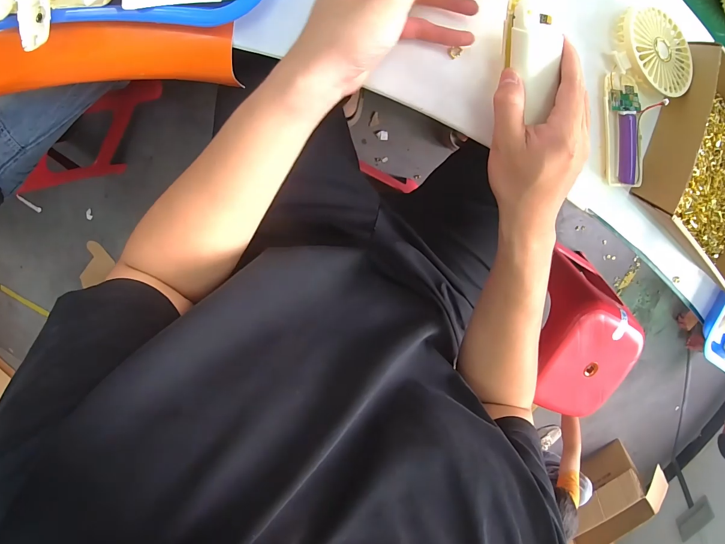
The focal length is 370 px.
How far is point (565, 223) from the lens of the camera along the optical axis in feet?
3.53

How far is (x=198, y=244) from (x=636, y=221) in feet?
1.39

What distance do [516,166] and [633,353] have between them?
792 mm

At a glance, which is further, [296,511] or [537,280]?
[537,280]

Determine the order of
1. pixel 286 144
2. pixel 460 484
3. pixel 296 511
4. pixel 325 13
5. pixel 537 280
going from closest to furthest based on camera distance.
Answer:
pixel 296 511, pixel 325 13, pixel 460 484, pixel 286 144, pixel 537 280

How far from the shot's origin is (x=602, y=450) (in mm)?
1442

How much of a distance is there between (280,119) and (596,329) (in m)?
0.77

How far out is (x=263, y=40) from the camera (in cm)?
25.6

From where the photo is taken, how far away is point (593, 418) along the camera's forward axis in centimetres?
139.1

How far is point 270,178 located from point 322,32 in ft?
0.42

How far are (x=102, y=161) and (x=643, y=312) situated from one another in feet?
6.46

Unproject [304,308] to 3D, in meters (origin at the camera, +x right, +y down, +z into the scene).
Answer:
(-0.046, 0.029, 0.289)

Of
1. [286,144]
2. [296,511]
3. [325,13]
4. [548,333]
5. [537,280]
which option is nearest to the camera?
[296,511]

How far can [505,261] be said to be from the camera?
0.30m

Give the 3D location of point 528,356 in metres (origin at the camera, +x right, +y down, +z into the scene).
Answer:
(0.179, 0.085, 0.356)

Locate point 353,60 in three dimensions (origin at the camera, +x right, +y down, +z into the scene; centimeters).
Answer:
(-0.1, -12.7, 19.6)

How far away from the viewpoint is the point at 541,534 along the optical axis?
0.661 ft

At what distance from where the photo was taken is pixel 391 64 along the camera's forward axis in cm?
27.1

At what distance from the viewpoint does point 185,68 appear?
0.881ft

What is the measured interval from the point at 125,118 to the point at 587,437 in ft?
7.41

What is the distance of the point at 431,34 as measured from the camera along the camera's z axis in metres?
0.23

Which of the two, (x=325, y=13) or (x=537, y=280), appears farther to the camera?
(x=537, y=280)
